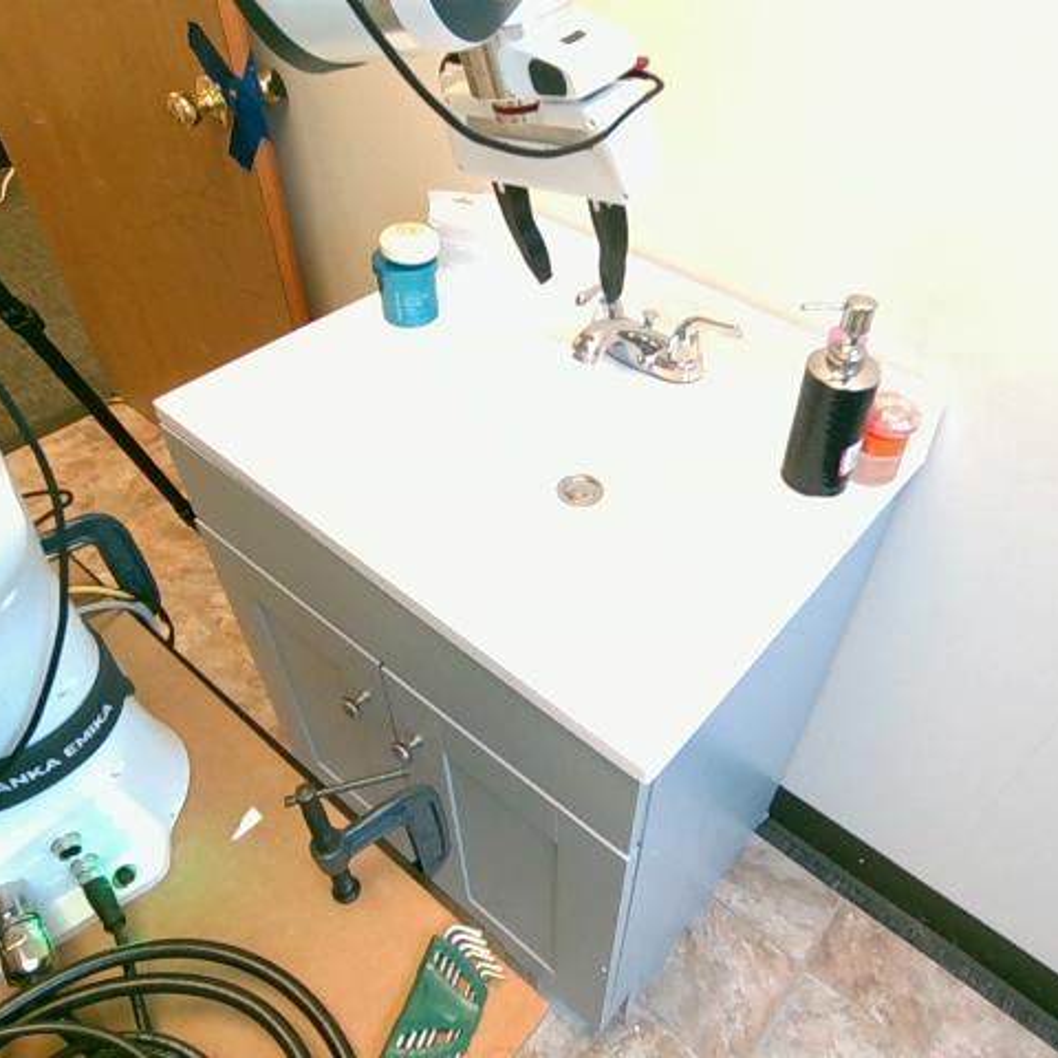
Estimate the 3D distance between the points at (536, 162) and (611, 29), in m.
0.112
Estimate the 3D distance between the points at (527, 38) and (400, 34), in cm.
9.8
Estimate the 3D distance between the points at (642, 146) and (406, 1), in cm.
18.5
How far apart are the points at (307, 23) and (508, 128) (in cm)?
17.6
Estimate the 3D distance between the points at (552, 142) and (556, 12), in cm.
8.4
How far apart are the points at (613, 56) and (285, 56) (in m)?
0.216
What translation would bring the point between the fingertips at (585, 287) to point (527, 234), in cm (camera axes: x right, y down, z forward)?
-4.9, -4.3, -1.0
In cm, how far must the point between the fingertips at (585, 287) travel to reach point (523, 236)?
6.9
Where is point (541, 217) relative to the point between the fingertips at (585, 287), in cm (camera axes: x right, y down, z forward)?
-3.8, -5.9, -0.8
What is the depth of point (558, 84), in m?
0.588
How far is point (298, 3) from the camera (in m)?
0.531
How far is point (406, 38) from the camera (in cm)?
53.8
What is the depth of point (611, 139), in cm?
60.1
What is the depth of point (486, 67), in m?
0.610
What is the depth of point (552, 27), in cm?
59.6
